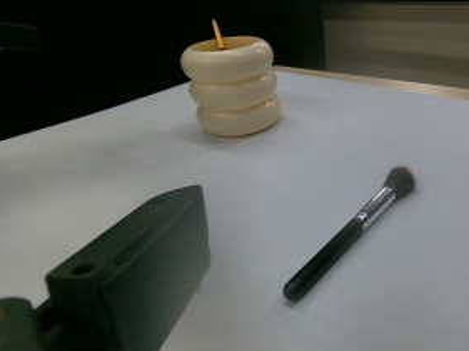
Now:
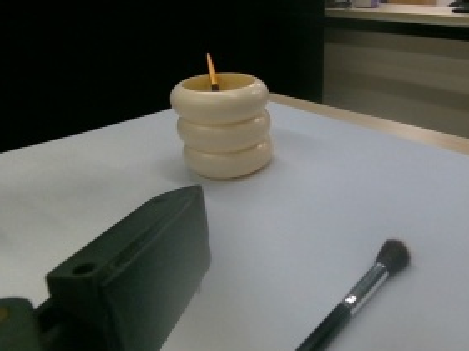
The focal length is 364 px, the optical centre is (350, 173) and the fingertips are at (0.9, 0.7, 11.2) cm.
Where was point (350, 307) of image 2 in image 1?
[362, 222]
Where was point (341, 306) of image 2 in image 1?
[353, 222]
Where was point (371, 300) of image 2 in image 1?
[381, 217]
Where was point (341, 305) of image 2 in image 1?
[353, 220]
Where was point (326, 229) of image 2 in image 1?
[336, 167]
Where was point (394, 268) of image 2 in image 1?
[401, 191]
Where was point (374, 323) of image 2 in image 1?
[382, 243]
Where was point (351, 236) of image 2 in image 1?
[360, 170]
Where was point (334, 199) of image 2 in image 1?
[342, 144]
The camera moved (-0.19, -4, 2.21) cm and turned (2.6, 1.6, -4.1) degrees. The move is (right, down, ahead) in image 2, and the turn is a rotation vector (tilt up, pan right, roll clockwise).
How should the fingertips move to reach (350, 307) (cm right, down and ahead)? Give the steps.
Same point in image 1: (362, 222)
Lens distortion: small
Without the rotation = (362, 222) rotated by (-2.6, -1.6, 4.1) degrees = (348, 239)
Disparity in y = 239 − 307 = -68 px
Pixels from centre = 239 − 173 = 66 px
Depth = (focal length × move down − pixels from centre × move ahead) ÷ disparity = (364 × (-4) − 66 × 2.21) ÷ (-68) = (-1456 − 145.86) ÷ (-68) = -1601.86 ÷ (-68) = 23.6 cm
Right of the camera = (x − centre x) × depth ÷ focal length = (350 − 350) × 23.6 ÷ 364 = 0.0 cm
Down from the camera = (y − centre y) × depth ÷ focal length = (307 − 173) × 23.6 ÷ 364 = 8.7 cm
Offset = (right, down, depth) − fingertips = (0.0, 8.7, 23.6) − (0.9, 0.7, 11.2) = (-0.9, 8.0, 12.4) cm
Between the fingers? no
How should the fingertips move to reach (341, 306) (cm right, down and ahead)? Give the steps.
Same point in image 1: (353, 222)
Lens distortion: small
Without the rotation = (353, 222) rotated by (-2.6, -1.6, 4.1) degrees = (339, 239)
Disparity in y = 239 − 306 = -67 px
Pixels from centre = 239 − 173 = 66 px
Depth = (focal length × move down − pixels from centre × move ahead) ÷ disparity = (364 × (-4) − 66 × 2.21) ÷ (-67) = (-1456 − 145.86) ÷ (-67) = -1601.86 ÷ (-67) = 23.9 cm
Right of the camera = (x − centre x) × depth ÷ focal length = (341 − 350) × 23.9 ÷ 364 = -0.6 cm
Down from the camera = (y − centre y) × depth ÷ focal length = (306 − 173) × 23.9 ÷ 364 = 8.7 cm
Offset = (right, down, depth) − fingertips = (-0.6, 8.7, 23.9) − (0.9, 0.7, 11.2) = (-1.5, 8.0, 12.7) cm
Between the fingers? no
